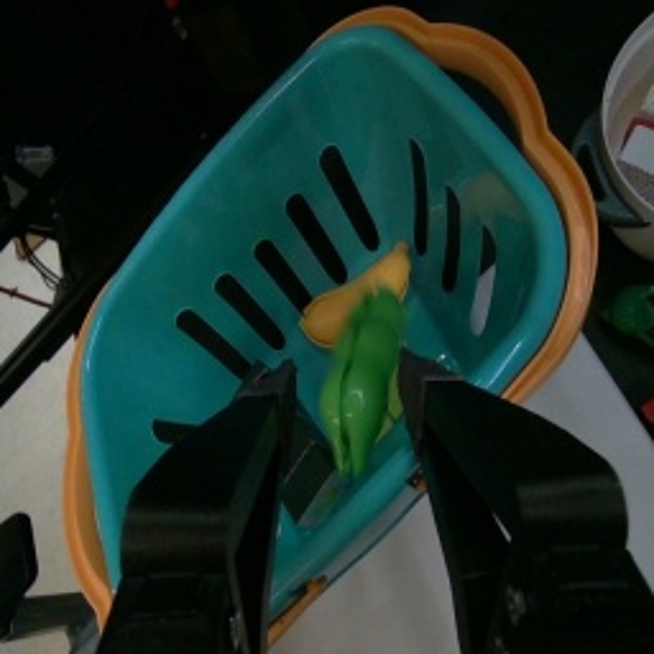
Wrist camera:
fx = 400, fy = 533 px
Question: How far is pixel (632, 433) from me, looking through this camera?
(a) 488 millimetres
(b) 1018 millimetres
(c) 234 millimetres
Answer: c

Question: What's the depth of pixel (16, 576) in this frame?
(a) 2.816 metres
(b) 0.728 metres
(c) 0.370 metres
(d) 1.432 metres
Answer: c

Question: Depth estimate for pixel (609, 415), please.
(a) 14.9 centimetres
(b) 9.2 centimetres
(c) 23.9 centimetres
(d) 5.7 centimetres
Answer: c

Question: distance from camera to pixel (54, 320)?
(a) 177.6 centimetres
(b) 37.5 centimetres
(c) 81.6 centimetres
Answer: b

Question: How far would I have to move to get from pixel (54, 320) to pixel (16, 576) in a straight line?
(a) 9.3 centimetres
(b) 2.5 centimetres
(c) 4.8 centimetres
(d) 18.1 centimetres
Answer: d

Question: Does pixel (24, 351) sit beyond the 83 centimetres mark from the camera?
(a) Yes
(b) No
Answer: b

